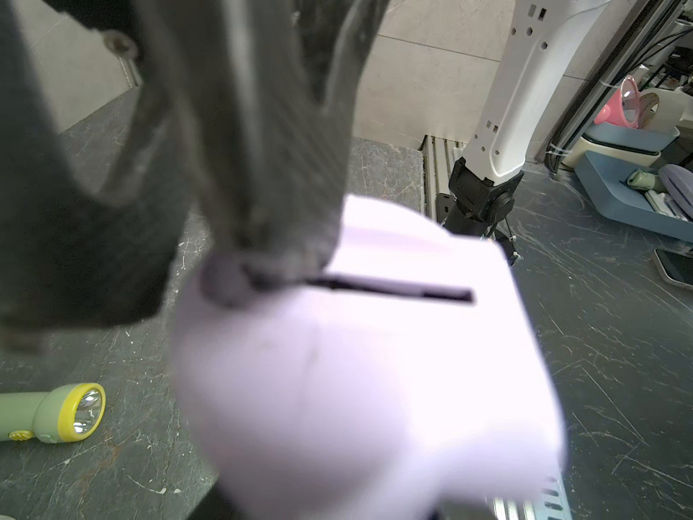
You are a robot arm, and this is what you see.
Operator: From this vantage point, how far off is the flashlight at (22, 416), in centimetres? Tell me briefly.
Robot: About 25.8 centimetres.
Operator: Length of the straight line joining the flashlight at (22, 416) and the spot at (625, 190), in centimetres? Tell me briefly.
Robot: It comes to 104.1 centimetres.
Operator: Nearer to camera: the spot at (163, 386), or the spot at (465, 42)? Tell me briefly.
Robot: The spot at (163, 386), by the look of it.
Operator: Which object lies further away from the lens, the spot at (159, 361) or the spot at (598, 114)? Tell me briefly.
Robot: the spot at (598, 114)
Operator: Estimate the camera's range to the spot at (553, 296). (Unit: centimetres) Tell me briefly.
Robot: Maybe 46.6 centimetres.
